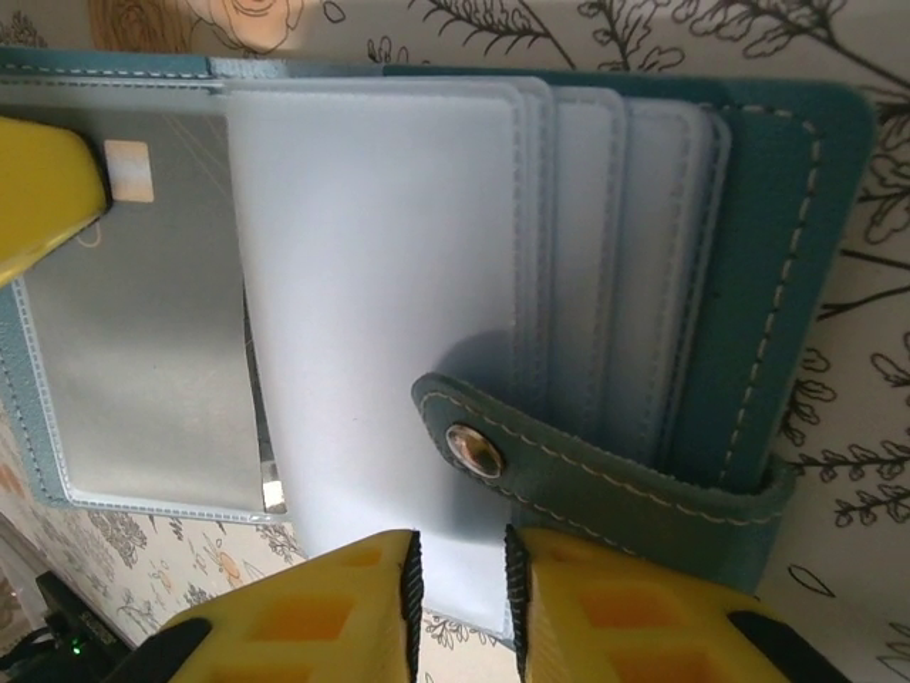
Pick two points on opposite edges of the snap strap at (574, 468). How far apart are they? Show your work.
True size ~ 4.7 cm
Edge pixels: (425, 424), (776, 529)
Apparent size = sqrt((776 - 425)**2 + (529 - 424)**2) = 366 px
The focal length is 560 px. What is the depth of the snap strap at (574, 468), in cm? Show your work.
Depth = focal length * true size / apparent size = 560 * 4.7 / 366 = 7.2 cm
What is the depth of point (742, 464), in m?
0.067
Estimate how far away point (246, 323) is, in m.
0.109
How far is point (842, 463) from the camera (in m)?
0.065
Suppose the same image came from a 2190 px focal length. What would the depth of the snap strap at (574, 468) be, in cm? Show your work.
Depth = focal length * true size / apparent size = 2190 * 4.7 / 366 = 28.1 cm
